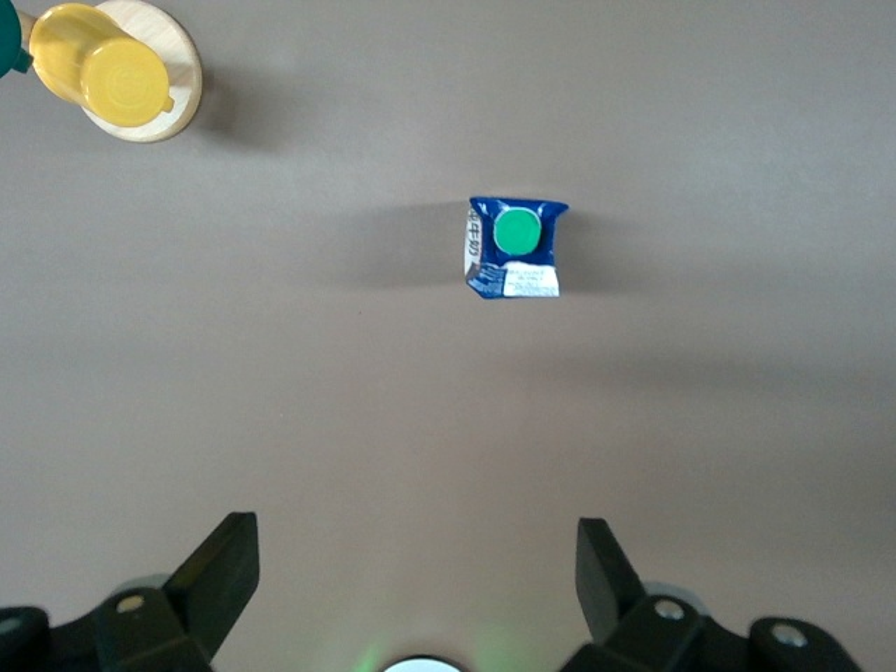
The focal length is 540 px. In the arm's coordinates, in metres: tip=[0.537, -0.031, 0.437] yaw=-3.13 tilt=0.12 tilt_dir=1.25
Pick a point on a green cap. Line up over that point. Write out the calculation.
Green cap: pixel (518, 224)
Where the gripper would land: (458, 317)
Error right in the image ≈ 0.049 m
Error up in the image ≈ 0.096 m
Image right, in the arm's axes = (cos(yaw), sin(yaw)) = (cos(-3.13), sin(-3.13)) = (-1.000, -0.012)
Image up, in the arm's axes = (-sin(yaw), cos(yaw)) = (0.012, -1.000)
Move = error right * image right + error up * image up = 0.049 * (-1.000, -0.012) + 0.096 * (0.012, -1.000) = (-0.048, -0.097) m
New position = tip + move = (0.537, -0.031) + (-0.048, -0.097) = (0.489, -0.128) m
Length of the move = sqrt((-0.048)^2 + (-0.097)^2) = 0.108 m
Lined up before the move (within 0.02 m)? 0.108 >= 0.02, so no
